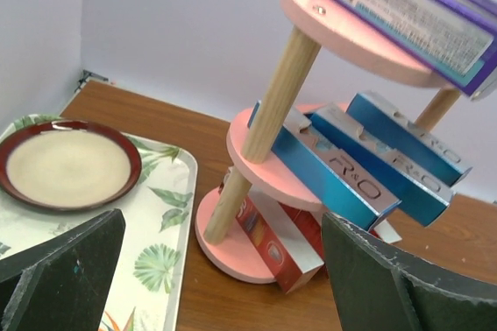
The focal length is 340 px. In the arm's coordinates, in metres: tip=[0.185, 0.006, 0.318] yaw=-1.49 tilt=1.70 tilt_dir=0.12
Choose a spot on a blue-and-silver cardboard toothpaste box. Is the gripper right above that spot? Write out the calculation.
Blue-and-silver cardboard toothpaste box: pixel (450, 38)
Spot straight below the gripper: below the picture
Offset right in the picture ~ 0.153 m
Offset up in the picture ~ 0.157 m
Picture right, in the arm's axes = (cos(yaw), sin(yaw)) = (cos(-1.49), sin(-1.49)) = (0.081, -0.997)
Picture up, in the arm's axes = (-sin(yaw), cos(yaw)) = (0.997, 0.081)
Move = offset right * picture right + offset up * picture up = 0.153 * (0.081, -0.997) + 0.157 * (0.997, 0.081) = (0.169, -0.140) m
New position = tip + move = (0.185, 0.006) + (0.169, -0.140) = (0.354, -0.134) m
Length of the move = sqrt(0.169**2 + (-0.140)**2) = 0.219 m
Lined up (within 0.02 m)? 0.219 >= 0.02, so no
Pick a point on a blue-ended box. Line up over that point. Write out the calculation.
Blue-ended box: pixel (346, 189)
Spot straight below the gripper: below the picture
Offset right in the picture ~ 0.148 m
Offset up in the picture ~ 0.145 m
Picture right, in the arm's axes = (cos(yaw), sin(yaw)) = (cos(-1.49), sin(-1.49)) = (0.081, -0.997)
Picture up, in the arm's axes = (-sin(yaw), cos(yaw)) = (0.997, 0.081)
Move = offset right * picture right + offset up * picture up = 0.148 * (0.081, -0.997) + 0.145 * (0.997, 0.081) = (0.157, -0.136) m
New position = tip + move = (0.185, 0.006) + (0.157, -0.136) = (0.342, -0.130) m
Length of the move = sqrt(0.157**2 + (-0.136)**2) = 0.208 m
Lined up before the move (within 0.02 m)? 0.208 >= 0.02, so no
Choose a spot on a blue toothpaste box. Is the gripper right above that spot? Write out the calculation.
Blue toothpaste box: pixel (424, 195)
Spot straight below the gripper: below the picture
Offset right in the picture ~ 0.254 m
Offset up in the picture ~ 0.167 m
Picture right, in the arm's axes = (cos(yaw), sin(yaw)) = (cos(-1.49), sin(-1.49)) = (0.081, -0.997)
Picture up, in the arm's axes = (-sin(yaw), cos(yaw)) = (0.997, 0.081)
Move = offset right * picture right + offset up * picture up = 0.254 * (0.081, -0.997) + 0.167 * (0.997, 0.081) = (0.187, -0.240) m
New position = tip + move = (0.185, 0.006) + (0.187, -0.240) = (0.372, -0.234) m
Length of the move = sqrt(0.187**2 + (-0.240)**2) = 0.304 m
Lined up (within 0.02 m)? 0.304 >= 0.02, so no
